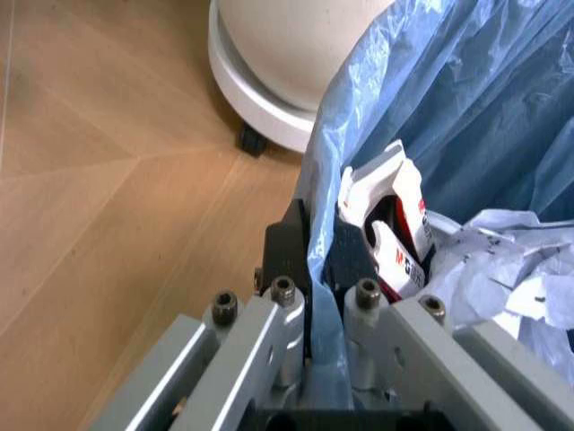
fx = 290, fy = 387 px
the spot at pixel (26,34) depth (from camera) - 54.1 centimetres
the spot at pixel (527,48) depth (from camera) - 16.9 centimetres
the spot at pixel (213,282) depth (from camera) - 45.1 centimetres
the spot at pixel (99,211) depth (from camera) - 45.1 centimetres
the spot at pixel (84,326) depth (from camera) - 39.0 centimetres
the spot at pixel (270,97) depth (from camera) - 47.6 centimetres
